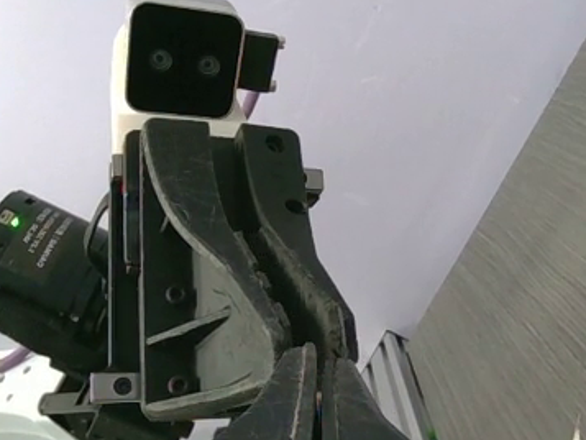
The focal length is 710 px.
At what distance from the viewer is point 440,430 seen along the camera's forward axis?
53.2 centimetres

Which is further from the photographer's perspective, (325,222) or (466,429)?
(325,222)

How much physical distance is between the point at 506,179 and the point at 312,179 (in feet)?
1.375

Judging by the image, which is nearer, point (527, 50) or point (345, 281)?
point (527, 50)

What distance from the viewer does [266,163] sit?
9.62 inches

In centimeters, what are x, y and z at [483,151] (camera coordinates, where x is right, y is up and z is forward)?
(19.3, 6.8, 71.6)

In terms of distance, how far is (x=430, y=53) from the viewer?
0.693 metres

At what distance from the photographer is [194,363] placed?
0.722ft

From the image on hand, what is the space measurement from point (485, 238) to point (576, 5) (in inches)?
9.65

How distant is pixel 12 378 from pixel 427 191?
1.462 ft

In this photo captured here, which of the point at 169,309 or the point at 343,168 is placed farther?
the point at 343,168

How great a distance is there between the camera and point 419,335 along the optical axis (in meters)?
0.675

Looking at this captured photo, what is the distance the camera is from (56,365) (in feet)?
1.125

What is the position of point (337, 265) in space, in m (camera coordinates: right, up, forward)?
(0.048, -0.049, 0.748)

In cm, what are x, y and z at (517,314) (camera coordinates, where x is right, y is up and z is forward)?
(16.4, -6.9, 50.4)

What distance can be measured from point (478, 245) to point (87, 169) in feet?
1.275

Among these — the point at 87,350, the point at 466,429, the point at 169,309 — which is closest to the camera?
the point at 169,309

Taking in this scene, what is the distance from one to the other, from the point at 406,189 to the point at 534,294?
25.4cm

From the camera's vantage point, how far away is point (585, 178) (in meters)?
0.504

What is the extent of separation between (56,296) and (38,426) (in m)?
0.140

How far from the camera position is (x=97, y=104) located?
71.0 cm

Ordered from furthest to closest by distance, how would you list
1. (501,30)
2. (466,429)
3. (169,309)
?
(501,30) → (466,429) → (169,309)

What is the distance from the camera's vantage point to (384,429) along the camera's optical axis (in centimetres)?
9.7
